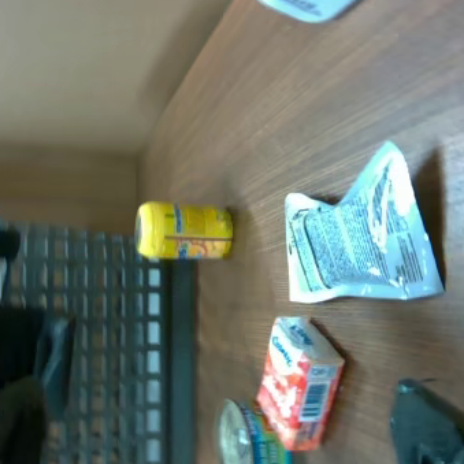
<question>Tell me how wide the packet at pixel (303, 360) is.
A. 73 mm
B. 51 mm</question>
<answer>B. 51 mm</answer>
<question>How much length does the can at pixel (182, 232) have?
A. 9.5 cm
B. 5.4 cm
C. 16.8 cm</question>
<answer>A. 9.5 cm</answer>
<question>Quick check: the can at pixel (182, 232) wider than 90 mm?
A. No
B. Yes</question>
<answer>A. No</answer>
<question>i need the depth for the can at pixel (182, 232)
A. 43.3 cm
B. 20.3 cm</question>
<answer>A. 43.3 cm</answer>
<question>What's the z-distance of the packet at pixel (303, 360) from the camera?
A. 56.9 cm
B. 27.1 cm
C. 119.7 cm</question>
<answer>B. 27.1 cm</answer>
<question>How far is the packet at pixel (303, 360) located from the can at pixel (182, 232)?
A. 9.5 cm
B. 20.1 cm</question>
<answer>B. 20.1 cm</answer>
